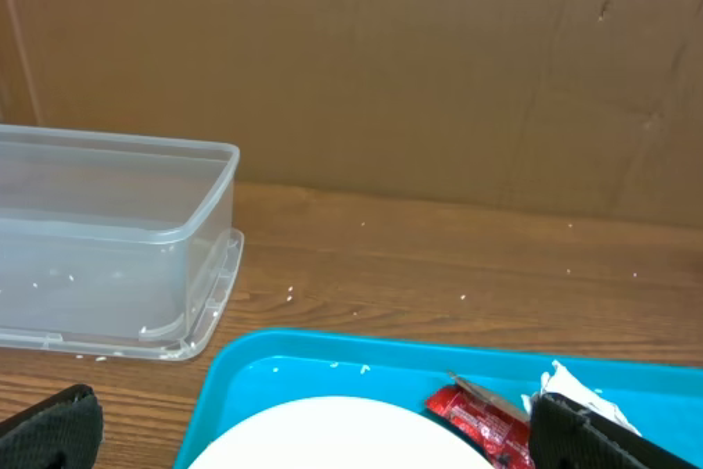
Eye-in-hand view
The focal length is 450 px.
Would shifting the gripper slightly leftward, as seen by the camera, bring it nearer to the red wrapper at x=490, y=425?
no
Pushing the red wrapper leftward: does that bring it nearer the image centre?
yes
